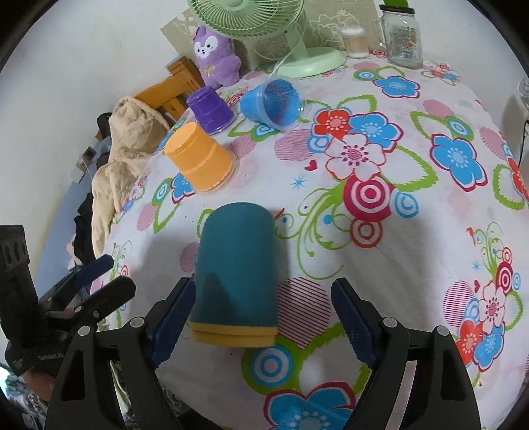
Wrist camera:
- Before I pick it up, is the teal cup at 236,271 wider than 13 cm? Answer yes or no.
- no
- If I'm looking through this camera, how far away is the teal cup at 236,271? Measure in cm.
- approx. 13.1 cm
